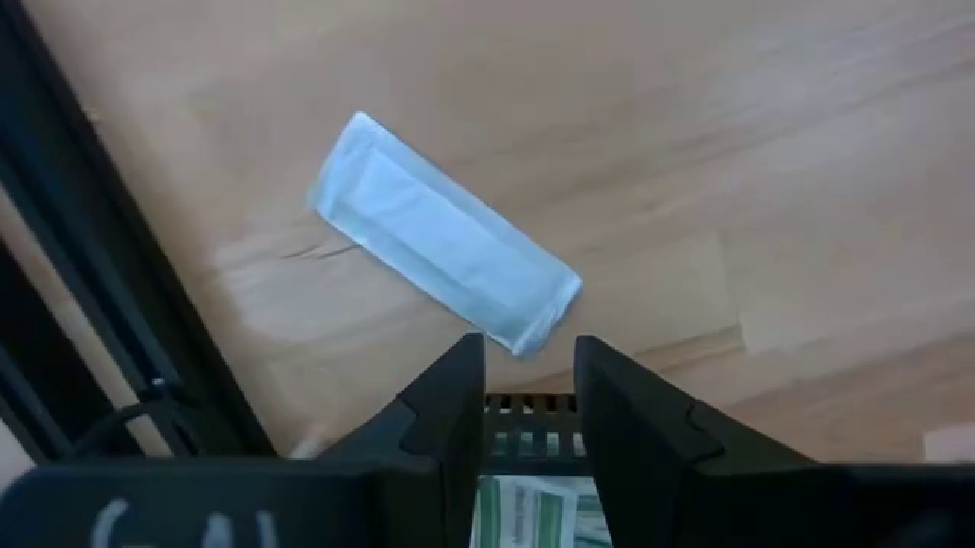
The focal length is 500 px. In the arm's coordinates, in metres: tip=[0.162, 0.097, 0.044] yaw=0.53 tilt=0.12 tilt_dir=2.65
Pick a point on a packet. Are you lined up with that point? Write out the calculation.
Packet: pixel (444, 253)
Where the gripper would land: (533, 294)
Error right in the image ≈ -0.030 m
Error up in the image ≈ 0.013 m
Image right, in the arm's axes = (cos(yaw), sin(yaw)) = (cos(0.53), sin(0.53)) = (0.863, 0.506)
Image up, in the arm's axes = (-sin(yaw), cos(yaw)) = (-0.506, 0.863)
Move = error right · image right + error up · image up = -0.030 · (0.863, 0.506) + 0.013 · (-0.506, 0.863) = (-0.032, -0.004) m
Goal = tip + move = (0.162, 0.097) + (-0.032, -0.004) = (0.130, 0.093) m
Length of the move = √((-0.032)² + (-0.004)²) = 0.032 m
Lined up (within 0.02 m)? 0.032 ≥ 0.02, so no
